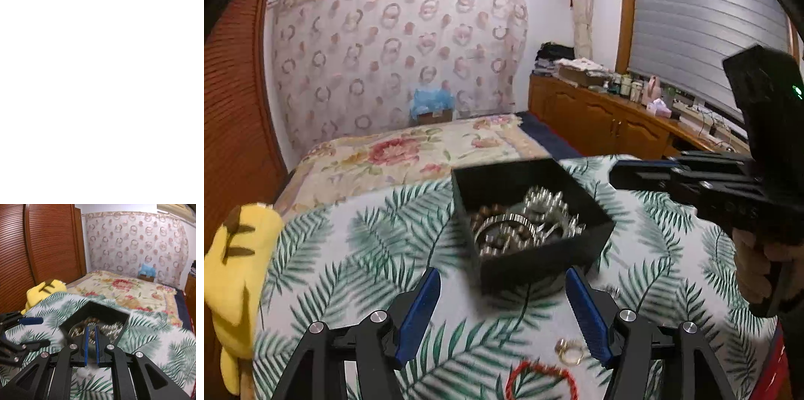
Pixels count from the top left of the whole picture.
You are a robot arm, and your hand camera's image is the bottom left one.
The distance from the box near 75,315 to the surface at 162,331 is ten inches.
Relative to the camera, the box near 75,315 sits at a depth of nine inches.
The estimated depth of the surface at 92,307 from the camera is eleven inches.
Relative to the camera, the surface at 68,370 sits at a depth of two inches.
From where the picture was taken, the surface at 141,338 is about nine inches away.
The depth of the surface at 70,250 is forty-two inches.
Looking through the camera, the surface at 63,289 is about twenty-nine inches away.
